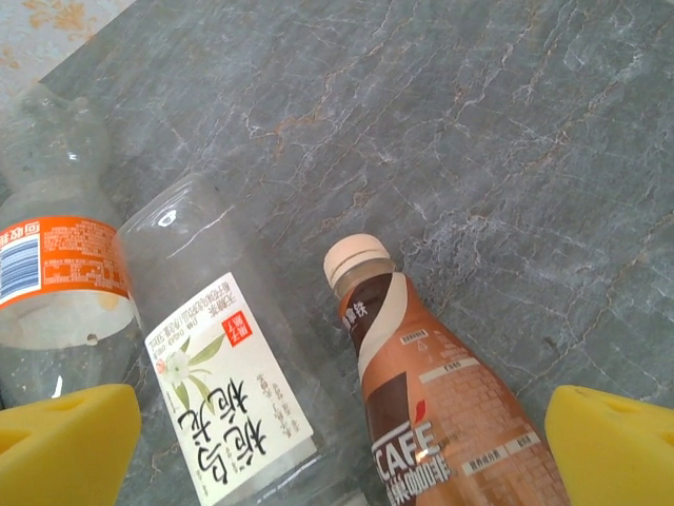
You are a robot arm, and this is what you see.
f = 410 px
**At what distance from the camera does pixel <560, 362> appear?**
17.7 cm

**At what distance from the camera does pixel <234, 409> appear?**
16.5 cm

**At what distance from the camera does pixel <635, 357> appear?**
16.9 cm

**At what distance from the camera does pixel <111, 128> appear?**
34.2 cm

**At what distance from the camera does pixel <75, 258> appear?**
22.1 cm

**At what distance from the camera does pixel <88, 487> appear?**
7.7 cm

